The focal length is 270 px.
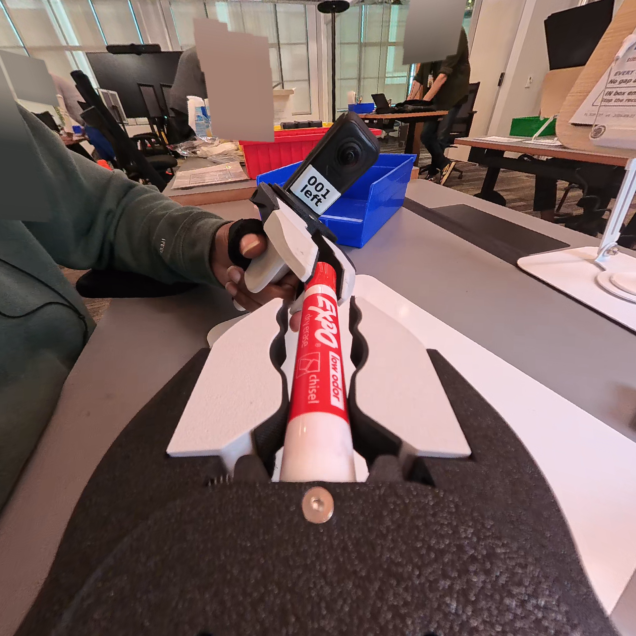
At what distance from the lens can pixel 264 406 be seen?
73 millimetres

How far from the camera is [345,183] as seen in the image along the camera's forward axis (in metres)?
0.243

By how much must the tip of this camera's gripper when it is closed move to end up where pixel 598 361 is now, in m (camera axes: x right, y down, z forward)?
(0.256, 0.048, 0.099)

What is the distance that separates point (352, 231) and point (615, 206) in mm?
323

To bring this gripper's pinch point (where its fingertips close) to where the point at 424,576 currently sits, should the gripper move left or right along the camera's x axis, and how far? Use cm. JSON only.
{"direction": "right", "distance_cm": 1.7}

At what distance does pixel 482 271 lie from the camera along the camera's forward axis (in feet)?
1.245

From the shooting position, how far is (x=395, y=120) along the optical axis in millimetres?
2920

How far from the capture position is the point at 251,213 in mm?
629

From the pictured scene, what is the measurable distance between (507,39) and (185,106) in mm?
4556

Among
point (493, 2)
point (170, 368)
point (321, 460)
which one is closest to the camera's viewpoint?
point (321, 460)

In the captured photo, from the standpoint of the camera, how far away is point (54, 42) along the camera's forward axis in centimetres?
444.0

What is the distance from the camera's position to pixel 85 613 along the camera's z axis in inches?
1.50

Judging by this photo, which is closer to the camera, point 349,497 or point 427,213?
point 349,497

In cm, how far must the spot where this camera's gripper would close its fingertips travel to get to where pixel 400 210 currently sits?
54.7

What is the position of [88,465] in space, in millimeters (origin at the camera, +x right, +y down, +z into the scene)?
(-163, 105, 190)

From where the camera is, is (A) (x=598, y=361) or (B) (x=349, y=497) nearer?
(B) (x=349, y=497)

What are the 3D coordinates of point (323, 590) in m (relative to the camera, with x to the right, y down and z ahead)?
(0.001, 0.041, 0.040)

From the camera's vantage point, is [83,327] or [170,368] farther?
[83,327]

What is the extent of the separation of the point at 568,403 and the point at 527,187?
436.8 centimetres

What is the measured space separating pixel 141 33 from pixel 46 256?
23.904 ft

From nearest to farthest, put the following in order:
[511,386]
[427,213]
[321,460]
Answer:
[321,460], [511,386], [427,213]

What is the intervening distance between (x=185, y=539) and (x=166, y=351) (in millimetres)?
270

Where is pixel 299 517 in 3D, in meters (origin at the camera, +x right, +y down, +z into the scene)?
(-0.003, 0.036, 0.048)

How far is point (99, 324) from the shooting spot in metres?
0.321

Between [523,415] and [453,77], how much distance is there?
13.072ft

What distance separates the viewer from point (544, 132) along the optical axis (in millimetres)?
1768

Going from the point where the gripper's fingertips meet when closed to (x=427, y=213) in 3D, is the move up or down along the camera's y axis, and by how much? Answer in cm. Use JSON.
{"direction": "up", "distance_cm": 22.1}
